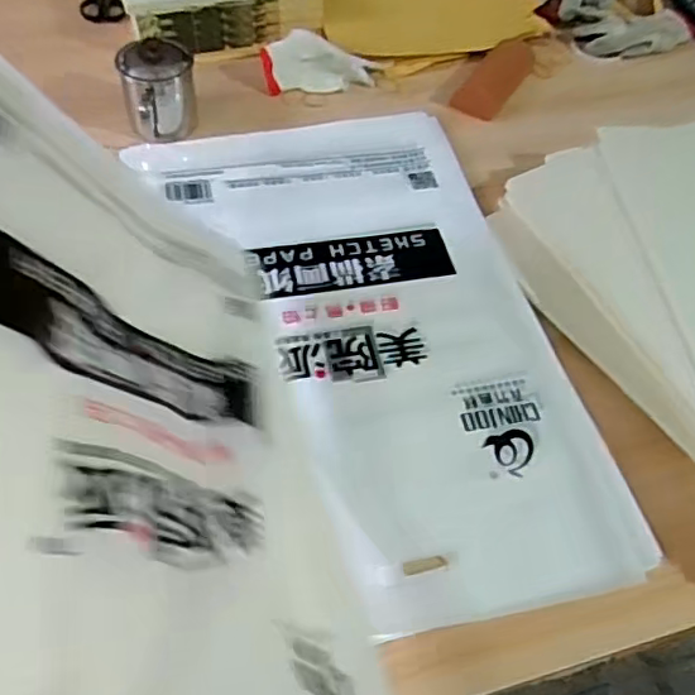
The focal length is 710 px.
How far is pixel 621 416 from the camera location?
28.59 inches

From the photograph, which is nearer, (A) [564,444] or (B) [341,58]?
(A) [564,444]

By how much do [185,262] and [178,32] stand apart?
19.04 inches

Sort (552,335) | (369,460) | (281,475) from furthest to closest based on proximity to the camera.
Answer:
(552,335), (369,460), (281,475)

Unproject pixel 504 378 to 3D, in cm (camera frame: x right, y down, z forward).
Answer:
(15.9, 3.1, 71.7)

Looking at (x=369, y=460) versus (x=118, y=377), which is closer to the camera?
(x=118, y=377)

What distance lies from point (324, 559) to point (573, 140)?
61.7 centimetres

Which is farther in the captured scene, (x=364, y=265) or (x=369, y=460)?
(x=364, y=265)

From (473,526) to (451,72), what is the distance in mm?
663

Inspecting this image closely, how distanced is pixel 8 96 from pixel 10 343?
0.23m

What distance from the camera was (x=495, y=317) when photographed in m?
0.76

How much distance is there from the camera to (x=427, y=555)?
613mm

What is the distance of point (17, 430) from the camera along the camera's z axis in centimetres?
36.2

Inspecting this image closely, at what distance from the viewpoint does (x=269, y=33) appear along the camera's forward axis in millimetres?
1007

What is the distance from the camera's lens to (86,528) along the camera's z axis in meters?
0.37

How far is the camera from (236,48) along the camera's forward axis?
1010 millimetres

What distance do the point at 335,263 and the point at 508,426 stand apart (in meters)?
0.26

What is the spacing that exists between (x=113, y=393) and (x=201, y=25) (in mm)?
706

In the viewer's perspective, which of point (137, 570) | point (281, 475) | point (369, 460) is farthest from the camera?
point (369, 460)

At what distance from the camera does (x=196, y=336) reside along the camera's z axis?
58.8 centimetres

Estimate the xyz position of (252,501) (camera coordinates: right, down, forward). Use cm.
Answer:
(-6.4, 10.4, 48.0)

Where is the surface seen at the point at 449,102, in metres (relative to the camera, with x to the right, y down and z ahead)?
(0.137, -0.329, 0.956)

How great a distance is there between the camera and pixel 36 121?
0.53m
